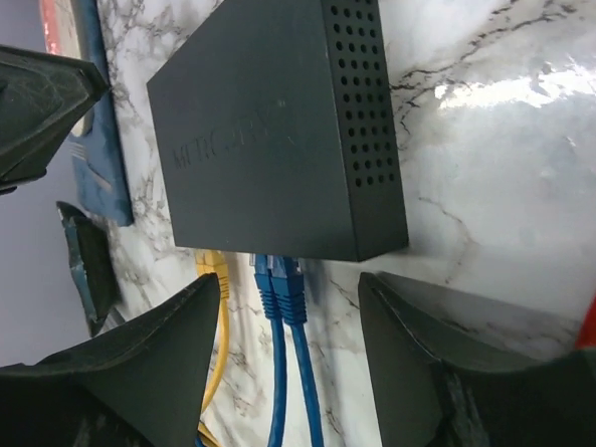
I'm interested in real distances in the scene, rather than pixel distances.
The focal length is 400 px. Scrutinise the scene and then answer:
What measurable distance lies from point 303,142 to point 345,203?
2.6 cm

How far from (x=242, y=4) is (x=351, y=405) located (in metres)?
0.168

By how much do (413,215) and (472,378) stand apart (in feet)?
0.274

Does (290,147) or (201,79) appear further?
(201,79)

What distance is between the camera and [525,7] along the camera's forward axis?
9.2 cm

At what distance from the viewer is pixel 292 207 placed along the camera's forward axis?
0.450ft

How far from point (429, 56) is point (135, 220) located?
0.366m

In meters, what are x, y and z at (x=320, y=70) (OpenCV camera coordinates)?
(0.006, -0.044, 0.115)

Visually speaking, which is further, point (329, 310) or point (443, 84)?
point (329, 310)

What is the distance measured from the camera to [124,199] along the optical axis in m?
0.409

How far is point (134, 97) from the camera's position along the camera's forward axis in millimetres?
340

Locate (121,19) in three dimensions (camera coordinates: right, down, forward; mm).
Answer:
(-147, -170, 330)

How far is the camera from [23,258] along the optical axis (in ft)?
2.134

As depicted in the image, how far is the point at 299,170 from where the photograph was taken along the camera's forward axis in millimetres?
131

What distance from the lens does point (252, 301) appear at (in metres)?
0.232

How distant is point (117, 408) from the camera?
0.220 feet

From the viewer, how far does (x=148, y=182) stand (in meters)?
0.352

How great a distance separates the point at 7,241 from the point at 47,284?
95 mm

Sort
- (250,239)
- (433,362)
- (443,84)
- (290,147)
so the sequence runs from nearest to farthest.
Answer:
1. (433,362)
2. (443,84)
3. (290,147)
4. (250,239)

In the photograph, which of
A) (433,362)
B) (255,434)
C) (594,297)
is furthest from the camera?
(255,434)

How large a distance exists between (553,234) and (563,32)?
4.6 cm

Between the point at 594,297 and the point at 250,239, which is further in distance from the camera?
the point at 250,239

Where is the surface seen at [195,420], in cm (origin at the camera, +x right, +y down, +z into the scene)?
(-3.0, 5.7, 11.4)
